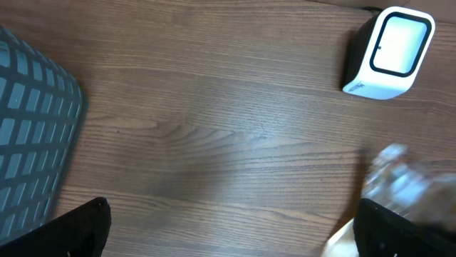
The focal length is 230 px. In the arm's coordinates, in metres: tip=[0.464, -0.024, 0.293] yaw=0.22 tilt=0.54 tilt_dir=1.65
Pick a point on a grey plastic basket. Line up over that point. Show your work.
Grey plastic basket: at (43, 103)
Going straight down, the gripper lands at: (214, 163)
Error right in the image ≈ -0.204 m
Error up in the image ≈ 0.077 m
Image right, in the arm's axes = (cos(yaw), sin(yaw)) = (cos(0.22), sin(0.22)) = (0.976, 0.218)
Image up, in the arm's axes = (-sin(yaw), cos(yaw)) = (-0.218, 0.976)
Move = error right · image right + error up · image up = -0.204 · (0.976, 0.218) + 0.077 · (-0.218, 0.976) = (-0.216, 0.031) m
Goal = tip + move = (0.464, -0.024) + (-0.216, 0.031) = (0.248, 0.007) m
Length of the move = √((-0.216)² + 0.031²) = 0.218 m
Lined up before moving (within 0.02 m)? 0.218 ≥ 0.02, so no
